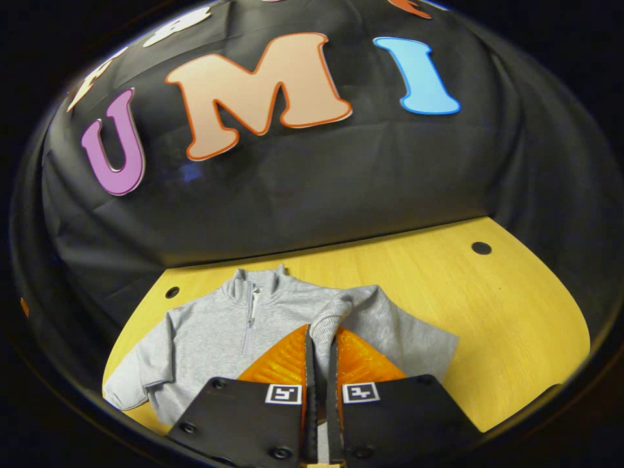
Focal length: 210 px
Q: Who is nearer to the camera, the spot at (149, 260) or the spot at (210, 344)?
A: The spot at (210, 344) sits closer.
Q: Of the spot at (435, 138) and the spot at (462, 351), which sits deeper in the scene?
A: The spot at (435, 138) is the more distant one.
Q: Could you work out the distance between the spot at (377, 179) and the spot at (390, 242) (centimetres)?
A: Approximately 19.3 cm.
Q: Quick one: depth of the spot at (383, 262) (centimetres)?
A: I'd estimate 46.1 cm.
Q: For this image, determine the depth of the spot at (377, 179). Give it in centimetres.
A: I'd estimate 44.8 cm.
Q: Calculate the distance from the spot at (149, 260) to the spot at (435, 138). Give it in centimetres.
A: The distance is about 95.8 cm.
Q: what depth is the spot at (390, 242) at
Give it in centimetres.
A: 52.4 cm.
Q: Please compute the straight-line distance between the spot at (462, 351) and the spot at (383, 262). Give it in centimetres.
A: My estimate is 29.2 cm.
